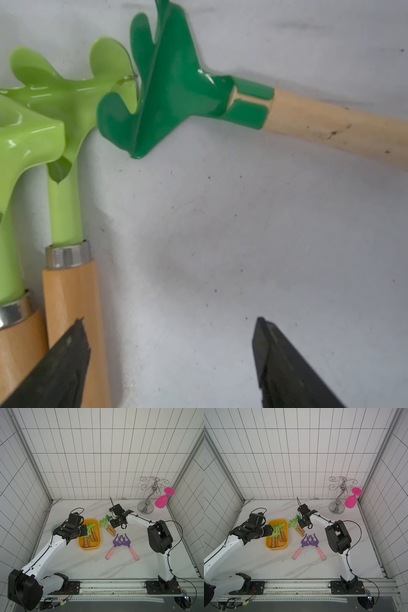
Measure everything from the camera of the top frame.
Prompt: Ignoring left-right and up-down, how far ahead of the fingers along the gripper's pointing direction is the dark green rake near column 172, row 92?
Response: Approximately 63 mm.

